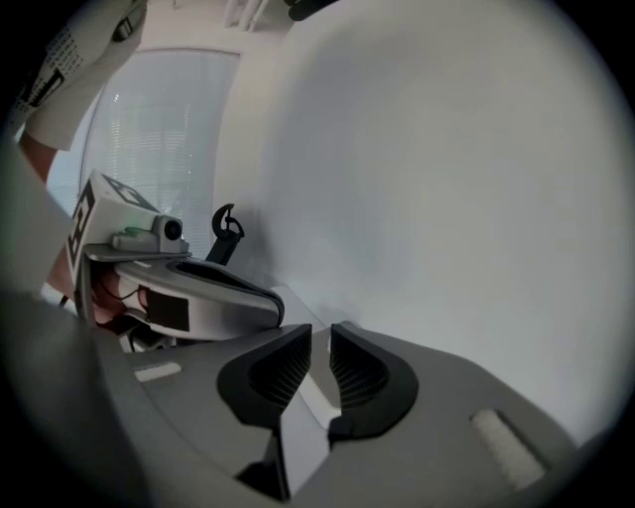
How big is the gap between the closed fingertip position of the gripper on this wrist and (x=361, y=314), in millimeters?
180

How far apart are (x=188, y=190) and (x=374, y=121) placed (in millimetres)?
1132

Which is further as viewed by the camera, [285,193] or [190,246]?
[190,246]

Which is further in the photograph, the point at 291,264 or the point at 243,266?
the point at 243,266

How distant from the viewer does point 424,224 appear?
15.8cm

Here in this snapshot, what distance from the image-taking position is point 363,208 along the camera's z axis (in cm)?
23.4

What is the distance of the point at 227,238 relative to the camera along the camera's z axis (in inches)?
24.73

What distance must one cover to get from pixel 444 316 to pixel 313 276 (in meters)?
0.299

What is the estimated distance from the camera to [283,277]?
58.3 centimetres

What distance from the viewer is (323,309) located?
1.158 feet

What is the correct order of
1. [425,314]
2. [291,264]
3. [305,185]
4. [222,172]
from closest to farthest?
[425,314] → [305,185] → [291,264] → [222,172]

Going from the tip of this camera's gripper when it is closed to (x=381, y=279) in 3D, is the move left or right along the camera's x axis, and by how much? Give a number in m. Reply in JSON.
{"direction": "right", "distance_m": 0.103}

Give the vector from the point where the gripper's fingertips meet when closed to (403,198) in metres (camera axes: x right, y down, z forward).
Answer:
(0.119, -0.123, 0.070)

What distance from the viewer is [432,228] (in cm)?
15.0

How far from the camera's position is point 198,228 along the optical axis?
87.8cm

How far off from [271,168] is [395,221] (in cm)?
65.7

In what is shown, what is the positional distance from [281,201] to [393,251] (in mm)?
468

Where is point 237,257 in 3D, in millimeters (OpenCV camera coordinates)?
(-563, 38, 971)

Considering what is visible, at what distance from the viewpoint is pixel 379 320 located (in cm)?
22.2

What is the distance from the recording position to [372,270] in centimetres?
23.0

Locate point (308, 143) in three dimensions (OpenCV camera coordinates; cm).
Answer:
(-2.8, -30.2, 36.2)

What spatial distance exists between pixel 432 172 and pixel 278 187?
546 millimetres

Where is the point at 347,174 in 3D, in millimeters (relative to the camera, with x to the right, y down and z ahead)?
(54, -144, 256)

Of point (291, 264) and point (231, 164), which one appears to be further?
point (231, 164)

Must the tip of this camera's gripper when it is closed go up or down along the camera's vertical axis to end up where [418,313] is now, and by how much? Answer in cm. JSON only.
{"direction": "down", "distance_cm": 2.7}

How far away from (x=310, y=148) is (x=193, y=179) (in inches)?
36.36

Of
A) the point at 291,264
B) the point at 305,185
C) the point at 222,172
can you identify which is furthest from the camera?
the point at 222,172
